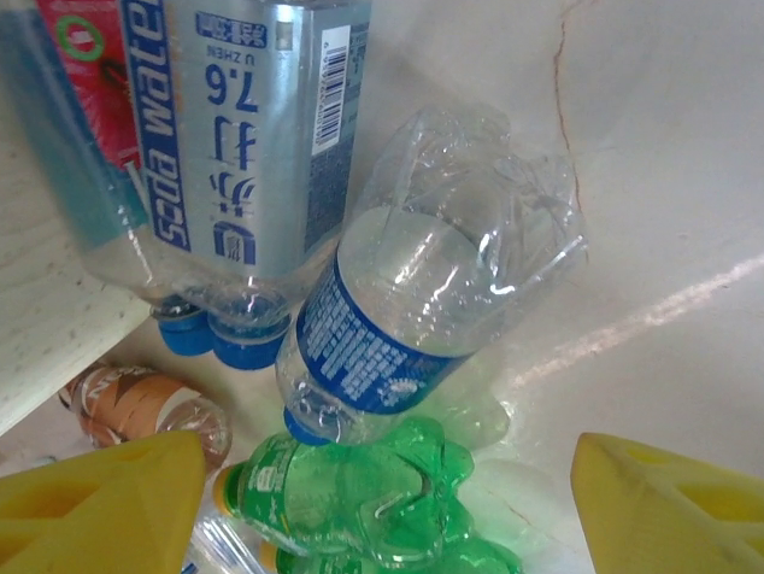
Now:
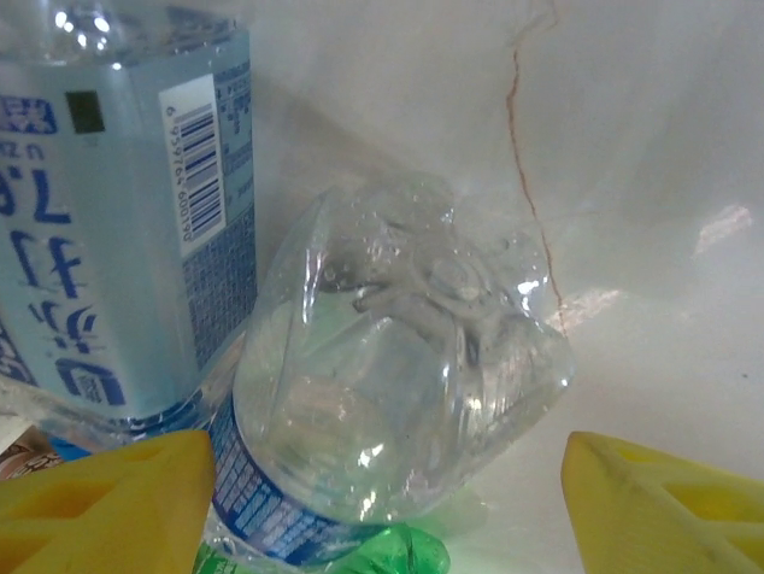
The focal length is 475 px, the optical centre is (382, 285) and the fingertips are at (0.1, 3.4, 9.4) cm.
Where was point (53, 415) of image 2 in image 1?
[194, 279]
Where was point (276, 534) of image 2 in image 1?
[354, 371]
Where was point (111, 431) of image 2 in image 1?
[238, 288]
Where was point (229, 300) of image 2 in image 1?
[329, 205]
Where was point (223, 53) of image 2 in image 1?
[357, 12]
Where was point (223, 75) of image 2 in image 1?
[355, 27]
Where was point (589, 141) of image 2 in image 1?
[612, 91]
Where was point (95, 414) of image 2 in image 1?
[230, 273]
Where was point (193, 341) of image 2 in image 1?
[305, 225]
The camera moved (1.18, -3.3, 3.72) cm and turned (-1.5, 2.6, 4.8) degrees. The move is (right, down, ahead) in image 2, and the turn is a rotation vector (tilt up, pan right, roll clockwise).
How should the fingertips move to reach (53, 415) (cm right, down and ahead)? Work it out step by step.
In image 1: (194, 279)
Lens distortion: small
Without the rotation = (194, 279) rotated by (1.5, -2.6, -4.8) degrees = (168, 283)
Shift in y = 283 - 415 = -132 px
Pixels from centre = 283 - 285 = -2 px
Depth = (focal length * move down - pixels from centre * move ahead) / shift = (475 * (-3.3) - (-2) * 3.72) / (-132) = (-1567.5 - (-7.44)) / (-132) = -1560.06 / (-132) = 11.8 cm
Right of the camera = (x - centre x) * depth / focal length = (53 - 382) * 11.8 / 475 = -8.2 cm
Down from the camera = (y - centre y) * depth / focal length = (415 - 285) * 11.8 / 475 = 3.2 cm
From the fingertips = (right, down, depth) - fingertips = (-8.2, 3.2, 11.8) - (0.1, 3.4, 9.4) = (-8.3, -0.2, 2.4) cm
Between the fingers? no
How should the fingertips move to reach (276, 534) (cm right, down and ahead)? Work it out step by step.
In image 1: (354, 371)
Lens distortion: small
Without the rotation = (354, 371) rotated by (1.5, -2.6, -4.8) degrees = (339, 361)
Shift in y = 361 - 534 = -173 px
Pixels from centre = 361 - 285 = 76 px
Depth = (focal length * move down - pixels from centre * move ahead) / shift = (475 * (-3.3) - 76 * 3.72) / (-173) = (-1567.5 - 282.72) / (-173) = -1850.22 / (-173) = 10.7 cm
Right of the camera = (x - centre x) * depth / focal length = (276 - 382) * 10.7 / 475 = -2.4 cm
Down from the camera = (y - centre y) * depth / focal length = (534 - 285) * 10.7 / 475 = 5.6 cm
From the fingertips = (right, down, depth) - fingertips = (-2.4, 5.6, 10.7) - (0.1, 3.4, 9.4) = (-2.5, 2.2, 1.3) cm
Between the fingers? no
